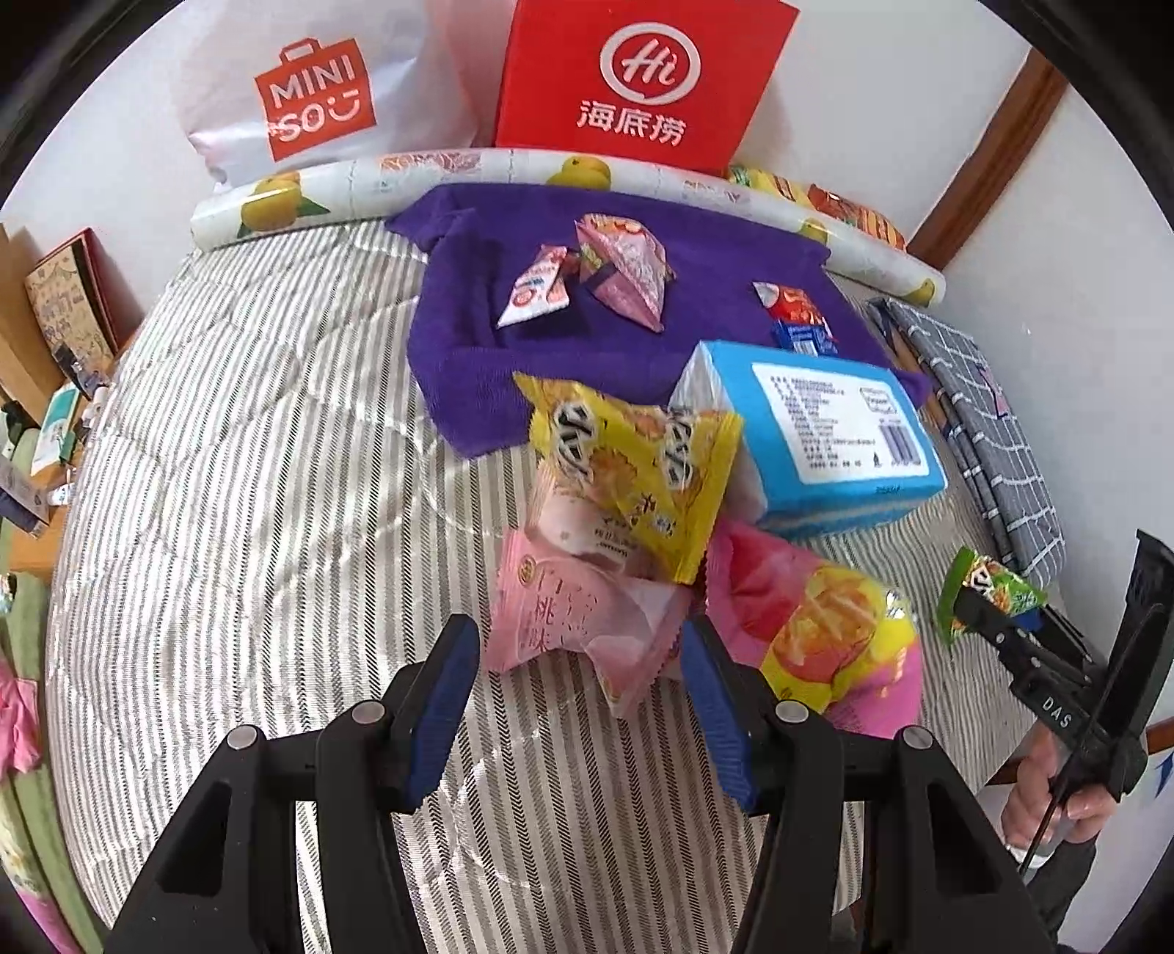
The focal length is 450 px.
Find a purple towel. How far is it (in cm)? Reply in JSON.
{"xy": [715, 253], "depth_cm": 33.9}
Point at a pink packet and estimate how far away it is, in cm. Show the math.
Position in the image: (556, 601)
Endpoints: (496, 597), (666, 657)
Size in pixels = √((666 - 496)² + (657 - 597)²) = 180 px
Actual size ≈ 6.4 cm
Distance = focal length · actual size / size in pixels = 450 · 6.4 / 180 = 16.0 cm
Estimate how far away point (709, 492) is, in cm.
15.2
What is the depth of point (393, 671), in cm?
15.8
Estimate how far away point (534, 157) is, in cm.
27.0
